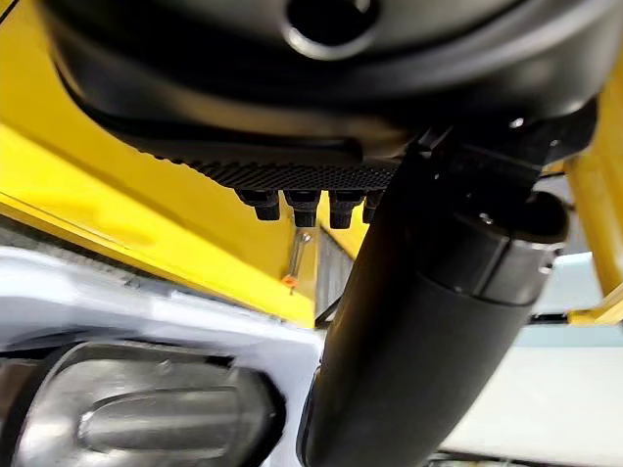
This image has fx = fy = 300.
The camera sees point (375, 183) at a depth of 93 mm.
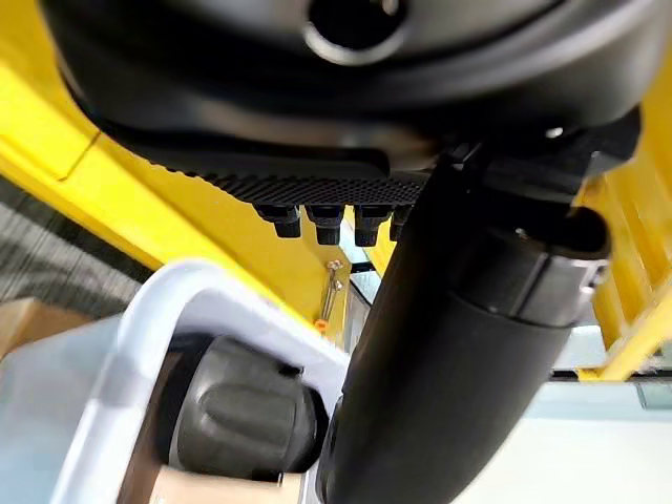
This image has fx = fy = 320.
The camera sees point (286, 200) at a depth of 97 mm.
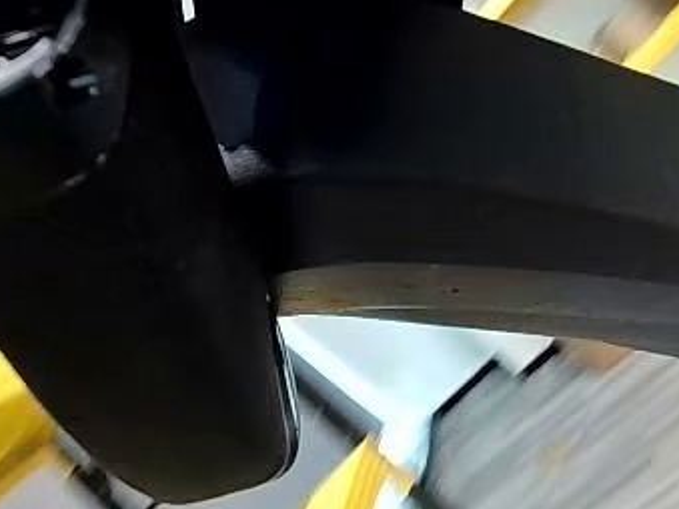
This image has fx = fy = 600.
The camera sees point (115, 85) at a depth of 62 mm.
